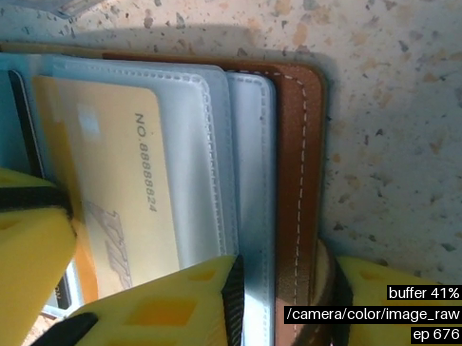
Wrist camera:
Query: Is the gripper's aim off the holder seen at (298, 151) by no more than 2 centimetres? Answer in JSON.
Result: {"result": false}
